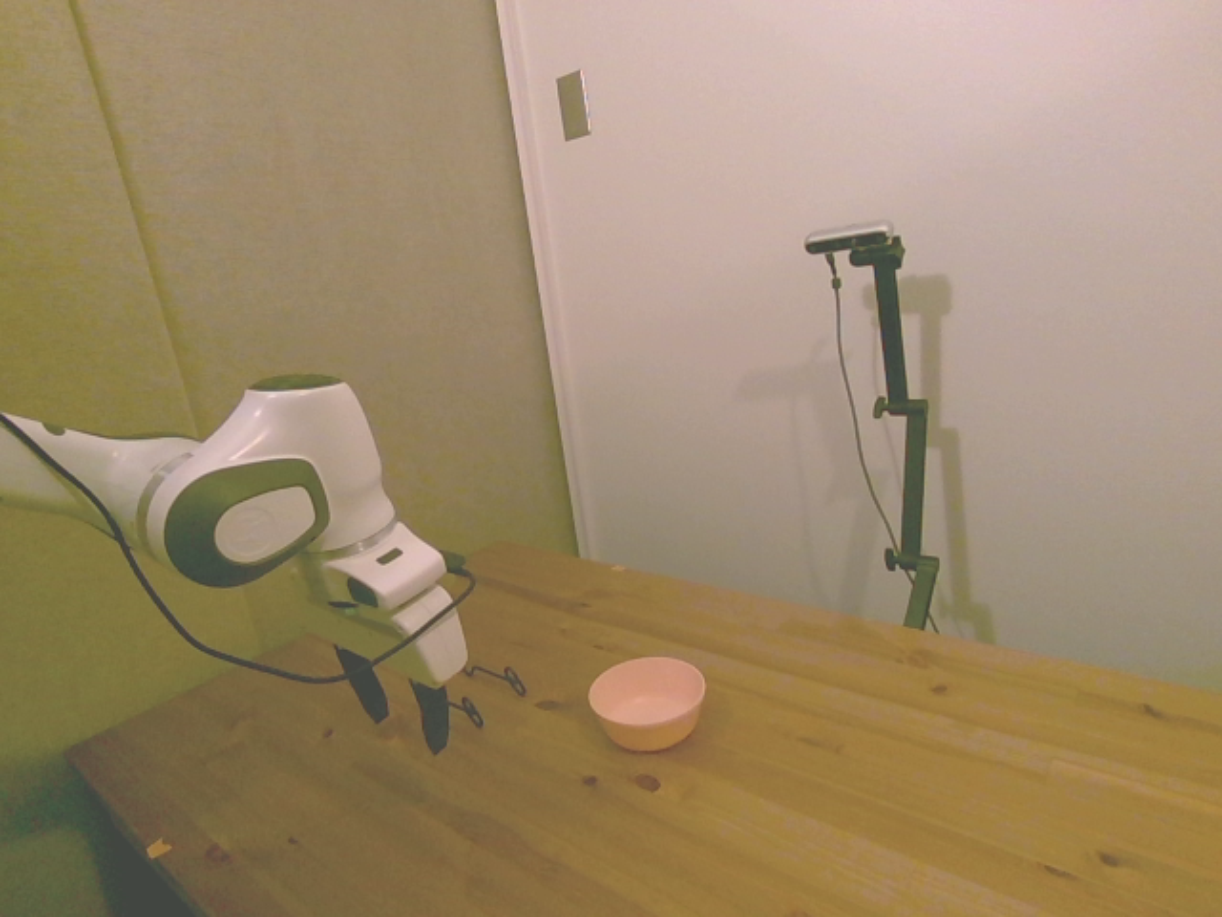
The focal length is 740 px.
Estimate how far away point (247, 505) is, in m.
0.506
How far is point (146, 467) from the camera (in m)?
0.543
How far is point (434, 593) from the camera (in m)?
0.600
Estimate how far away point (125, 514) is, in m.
0.538
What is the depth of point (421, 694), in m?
0.638
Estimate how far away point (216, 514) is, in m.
0.494
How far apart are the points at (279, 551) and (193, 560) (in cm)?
5.3
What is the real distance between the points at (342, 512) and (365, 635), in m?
0.126
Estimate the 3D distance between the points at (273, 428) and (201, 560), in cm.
10.3
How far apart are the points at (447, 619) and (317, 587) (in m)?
0.109
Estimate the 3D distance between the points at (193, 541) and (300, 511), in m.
0.070
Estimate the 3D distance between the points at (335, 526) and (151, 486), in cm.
12.6
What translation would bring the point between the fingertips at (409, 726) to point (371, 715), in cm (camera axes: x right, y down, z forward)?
-4.1, -0.6, 1.4
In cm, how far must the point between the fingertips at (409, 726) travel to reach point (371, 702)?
4.6
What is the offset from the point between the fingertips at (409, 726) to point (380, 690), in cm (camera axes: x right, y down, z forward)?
-3.3, -2.9, 1.9
